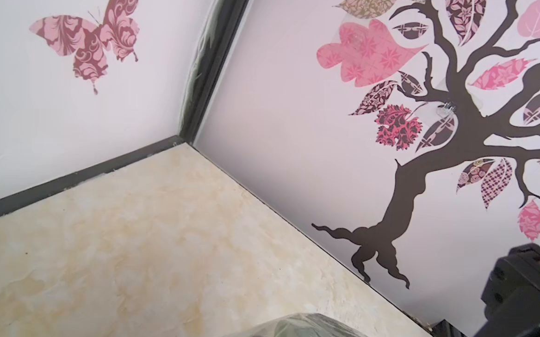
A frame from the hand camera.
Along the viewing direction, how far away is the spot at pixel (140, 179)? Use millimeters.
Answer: approximately 559 mm
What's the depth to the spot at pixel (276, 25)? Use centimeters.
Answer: approximately 64.9 cm
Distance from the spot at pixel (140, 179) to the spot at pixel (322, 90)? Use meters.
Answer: approximately 0.390 m
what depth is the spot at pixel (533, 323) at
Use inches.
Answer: approximately 6.0 in
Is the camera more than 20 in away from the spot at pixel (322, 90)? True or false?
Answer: true
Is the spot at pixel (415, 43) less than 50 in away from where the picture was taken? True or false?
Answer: true
